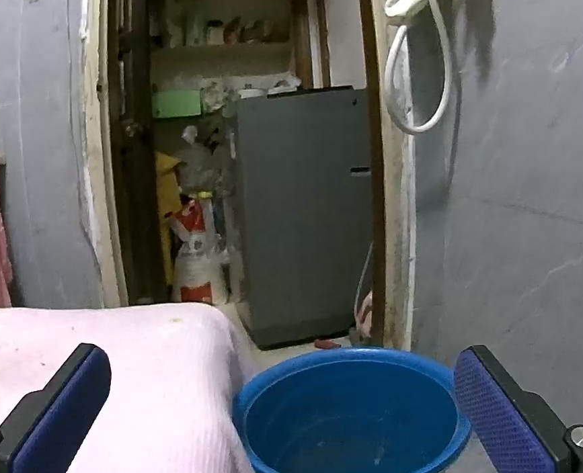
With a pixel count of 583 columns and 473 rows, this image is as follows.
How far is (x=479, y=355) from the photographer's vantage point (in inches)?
3.89

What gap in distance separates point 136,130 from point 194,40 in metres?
0.726

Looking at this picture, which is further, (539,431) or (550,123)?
(550,123)

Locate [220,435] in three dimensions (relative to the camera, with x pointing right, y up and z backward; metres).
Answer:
(-0.051, -0.145, -0.274)

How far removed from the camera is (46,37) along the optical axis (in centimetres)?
74.5

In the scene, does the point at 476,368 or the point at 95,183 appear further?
the point at 95,183

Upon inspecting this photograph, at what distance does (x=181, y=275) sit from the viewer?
181.7 centimetres

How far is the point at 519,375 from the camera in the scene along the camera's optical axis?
0.729 meters

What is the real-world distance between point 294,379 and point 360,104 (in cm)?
103.7

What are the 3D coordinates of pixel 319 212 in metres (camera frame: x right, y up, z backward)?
(0.092, 0.077, -1.340)

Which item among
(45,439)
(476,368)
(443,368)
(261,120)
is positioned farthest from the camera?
(261,120)

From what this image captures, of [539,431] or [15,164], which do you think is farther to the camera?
[15,164]

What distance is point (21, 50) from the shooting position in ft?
2.410

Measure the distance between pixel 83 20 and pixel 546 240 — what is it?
1.067 metres

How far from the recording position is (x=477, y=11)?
2.404 feet

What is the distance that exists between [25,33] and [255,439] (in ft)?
3.127

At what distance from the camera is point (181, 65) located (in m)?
1.986

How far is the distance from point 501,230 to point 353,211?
0.631 m

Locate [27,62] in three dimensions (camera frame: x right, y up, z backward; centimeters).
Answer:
(-60.1, 39.8, -74.5)

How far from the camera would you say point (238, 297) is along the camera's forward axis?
165.3 centimetres

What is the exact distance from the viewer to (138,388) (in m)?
0.313

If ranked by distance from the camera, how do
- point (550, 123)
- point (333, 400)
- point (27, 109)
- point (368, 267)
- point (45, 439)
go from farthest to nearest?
point (368, 267), point (27, 109), point (550, 123), point (333, 400), point (45, 439)

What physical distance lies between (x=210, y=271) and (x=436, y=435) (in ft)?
4.921
